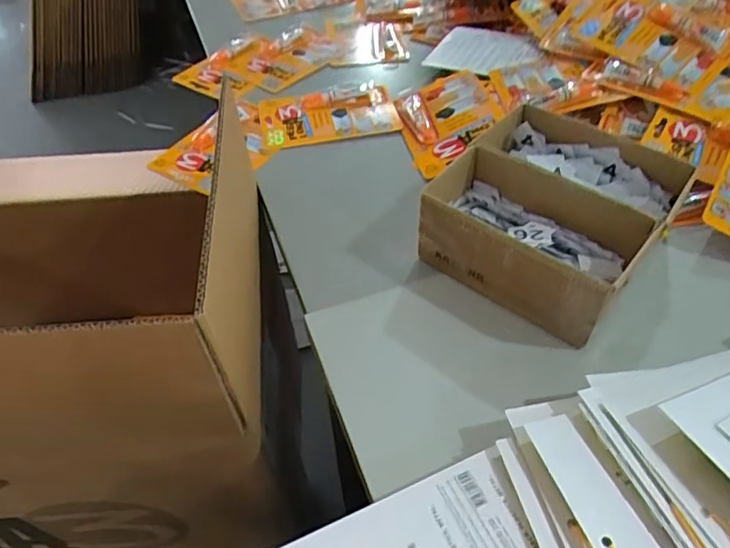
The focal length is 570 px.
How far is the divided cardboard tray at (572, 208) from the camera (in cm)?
48.4
